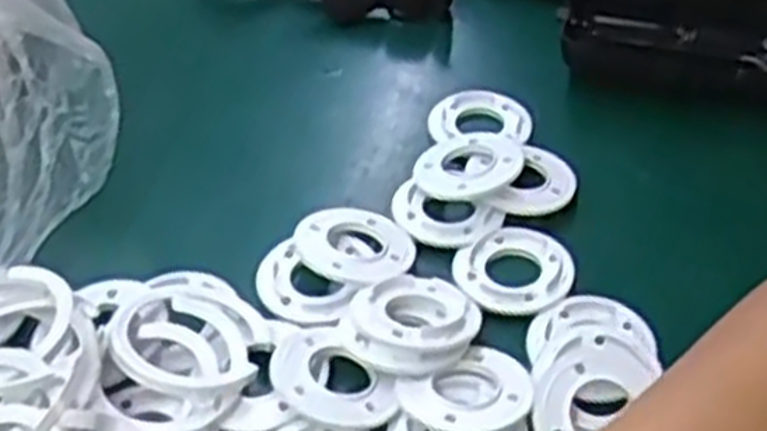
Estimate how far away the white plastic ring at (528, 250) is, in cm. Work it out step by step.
Opposite edges: (451, 272), (575, 272)
Actual span ~ 4.7 cm
Span in pixels = 575 - 451 = 124 px
Focal length ~ 1070 px
Depth = focal length * actual span / span in pixels = 1070 * 4.7 / 124 = 40.6 cm
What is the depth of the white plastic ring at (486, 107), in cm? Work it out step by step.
Opposite edges: (427, 118), (532, 120)
Actual span ~ 4.8 cm
Span in pixels = sqrt((532 - 427)**2 + (120 - 118)**2) = 105 px
Depth = focal length * actual span / span in pixels = 1070 * 4.8 / 105 = 48.9 cm
